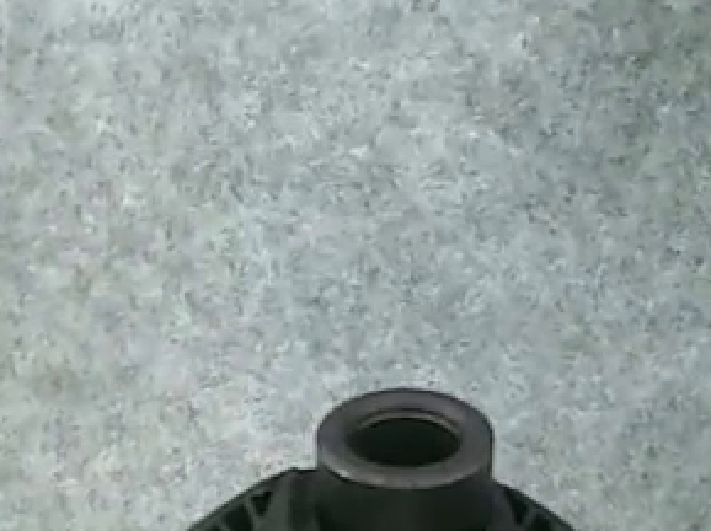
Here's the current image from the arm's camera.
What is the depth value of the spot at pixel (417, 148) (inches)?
9.8 in
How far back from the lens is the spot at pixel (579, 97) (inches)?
9.3 in
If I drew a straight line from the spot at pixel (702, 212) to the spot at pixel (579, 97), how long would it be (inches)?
1.4 in
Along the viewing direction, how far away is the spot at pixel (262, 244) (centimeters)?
25.8 cm
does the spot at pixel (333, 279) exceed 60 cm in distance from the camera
no
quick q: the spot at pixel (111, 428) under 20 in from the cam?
yes
